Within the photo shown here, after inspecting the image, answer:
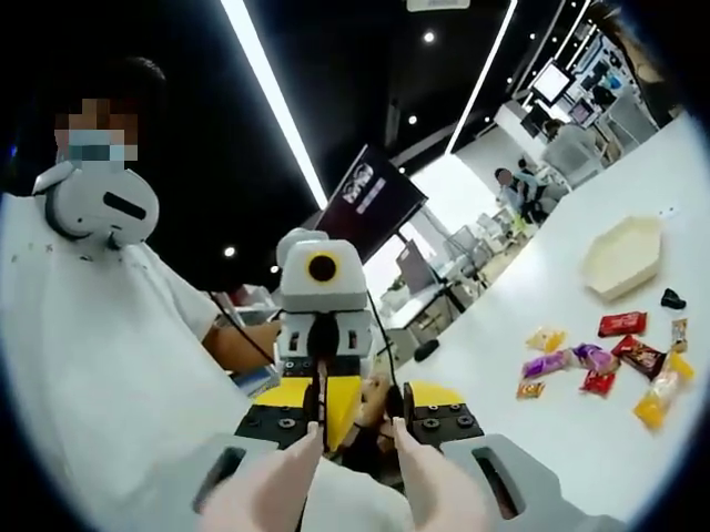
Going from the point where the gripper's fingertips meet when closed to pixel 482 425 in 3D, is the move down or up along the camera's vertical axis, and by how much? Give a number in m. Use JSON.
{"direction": "down", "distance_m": 0.165}

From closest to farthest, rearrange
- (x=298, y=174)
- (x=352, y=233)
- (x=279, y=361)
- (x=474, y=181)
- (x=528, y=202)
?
(x=279, y=361) < (x=352, y=233) < (x=528, y=202) < (x=298, y=174) < (x=474, y=181)

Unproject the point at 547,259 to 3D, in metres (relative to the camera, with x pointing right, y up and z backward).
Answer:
(0.562, 0.044, -0.535)

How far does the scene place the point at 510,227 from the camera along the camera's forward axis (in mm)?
3734

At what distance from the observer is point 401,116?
10.364ft

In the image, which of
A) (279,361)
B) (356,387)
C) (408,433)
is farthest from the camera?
(279,361)

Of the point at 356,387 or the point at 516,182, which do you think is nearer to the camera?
the point at 356,387

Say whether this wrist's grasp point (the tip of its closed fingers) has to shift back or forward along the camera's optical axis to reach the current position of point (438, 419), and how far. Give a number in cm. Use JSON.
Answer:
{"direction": "back", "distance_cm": 5.8}

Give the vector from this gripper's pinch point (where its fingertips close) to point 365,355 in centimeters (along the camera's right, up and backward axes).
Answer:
(-0.7, -0.5, -4.0)

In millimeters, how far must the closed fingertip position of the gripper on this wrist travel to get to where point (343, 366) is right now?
35

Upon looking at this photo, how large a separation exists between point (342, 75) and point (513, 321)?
2.771 m

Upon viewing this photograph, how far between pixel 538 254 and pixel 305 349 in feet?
2.634

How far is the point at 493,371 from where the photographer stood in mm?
358

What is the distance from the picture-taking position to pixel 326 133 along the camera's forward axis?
266.1cm

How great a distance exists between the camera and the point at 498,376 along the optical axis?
1.091 ft

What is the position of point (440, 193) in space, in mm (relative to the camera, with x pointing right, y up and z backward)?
(1890, 1878, -4972)

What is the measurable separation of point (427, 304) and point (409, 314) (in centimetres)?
11.6

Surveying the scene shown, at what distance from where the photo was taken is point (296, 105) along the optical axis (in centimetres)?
198.3

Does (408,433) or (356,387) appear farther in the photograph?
(356,387)

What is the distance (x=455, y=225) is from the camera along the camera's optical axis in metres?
4.811

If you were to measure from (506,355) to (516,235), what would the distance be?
431.6 cm

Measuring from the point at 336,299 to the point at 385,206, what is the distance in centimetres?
84.9

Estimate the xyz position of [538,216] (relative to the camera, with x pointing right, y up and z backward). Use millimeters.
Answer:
(1998, 646, -1997)

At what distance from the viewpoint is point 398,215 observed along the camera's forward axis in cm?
97.2

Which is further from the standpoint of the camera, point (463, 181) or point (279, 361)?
point (463, 181)

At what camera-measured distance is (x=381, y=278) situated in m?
4.775

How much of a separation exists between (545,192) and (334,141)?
2.778 m
